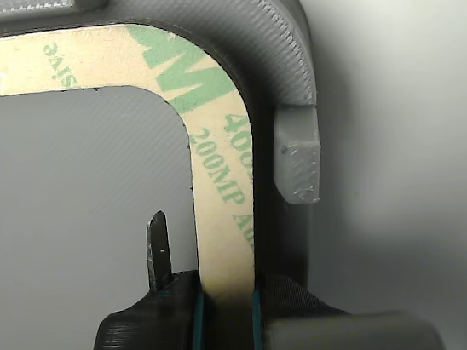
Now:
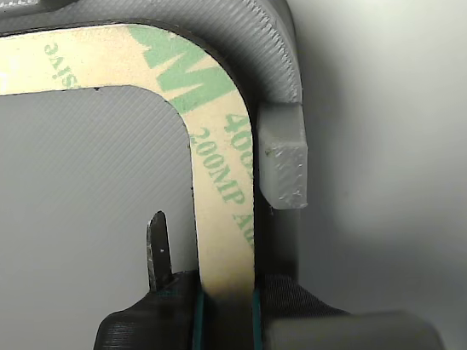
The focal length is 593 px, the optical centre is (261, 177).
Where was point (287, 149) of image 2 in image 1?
[302, 147]
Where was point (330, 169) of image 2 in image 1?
[339, 170]
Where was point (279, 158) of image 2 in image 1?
[294, 156]
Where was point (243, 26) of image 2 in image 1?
[262, 33]
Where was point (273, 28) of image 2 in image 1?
[290, 35]
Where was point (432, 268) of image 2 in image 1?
[435, 268]
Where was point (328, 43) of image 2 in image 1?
[340, 49]
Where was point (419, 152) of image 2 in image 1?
[425, 155]
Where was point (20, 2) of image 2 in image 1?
[55, 4]
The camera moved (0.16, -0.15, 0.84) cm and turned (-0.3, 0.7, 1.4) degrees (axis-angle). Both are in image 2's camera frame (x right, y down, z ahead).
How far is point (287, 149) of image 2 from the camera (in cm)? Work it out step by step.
In image 1: (302, 147)
Lens distortion: small
With the camera's turn undone = (302, 147) rotated by (0.3, -0.7, -1.4) degrees = (294, 143)
Parallax in x = 294 - 287 = 7 px, too small to triangulate
Estimated depth: about 10.1 cm
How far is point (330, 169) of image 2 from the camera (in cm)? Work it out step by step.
In image 1: (339, 170)
Lens distortion: small
With the camera's turn undone = (339, 170) rotated by (0.3, -0.7, -1.4) degrees = (331, 165)
Parallax in y = 165 - 169 = -4 px, too small to triangulate
Estimated depth: about 17.8 cm
